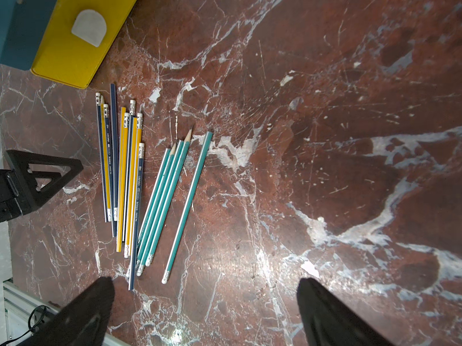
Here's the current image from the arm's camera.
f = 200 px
Prompt: Say the move that gets the fingers lined up with the yellow tier. Measure in cm.
Response: Translate 17.2 centimetres to the left and 11.5 centimetres up.

Prompt: Sideways distance, fingertips to the lone teal pencil (cm)?
Response: 2.0 centimetres to the left, approximately.

